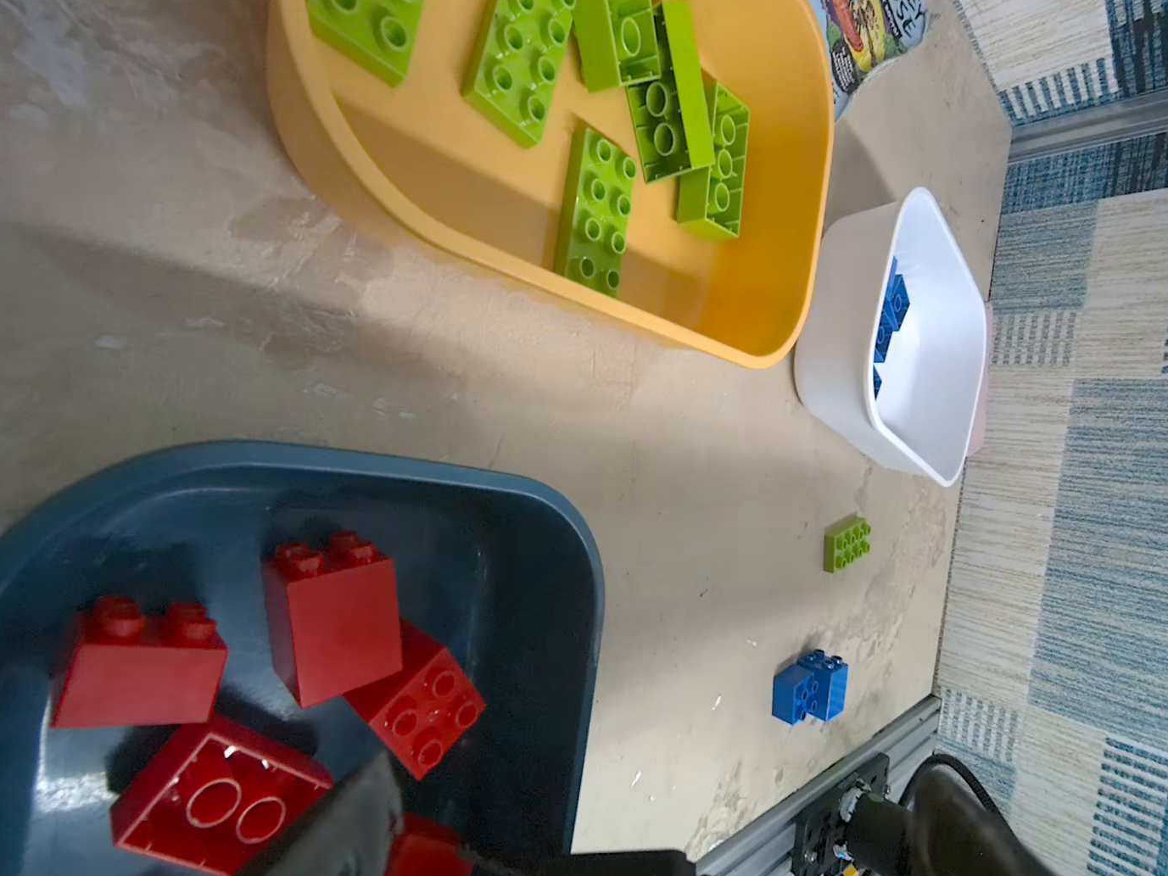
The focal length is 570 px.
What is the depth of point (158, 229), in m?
0.162
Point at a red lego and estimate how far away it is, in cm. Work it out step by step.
Pixel: (143, 672)
Endpoints: (135, 725), (146, 617)
Span in pixels = √((146 - 135)² + (725 - 617)²) = 109 px
Real span ≈ 2.7 cm
Depth = focal length · real span / span in pixels = 570 · 2.7 / 109 = 14.1 cm
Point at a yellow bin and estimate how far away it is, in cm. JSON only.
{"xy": [404, 159], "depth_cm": 20.2}
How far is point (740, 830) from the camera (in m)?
0.432
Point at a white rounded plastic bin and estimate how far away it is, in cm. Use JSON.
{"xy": [879, 233], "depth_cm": 37.8}
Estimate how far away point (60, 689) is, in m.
0.139
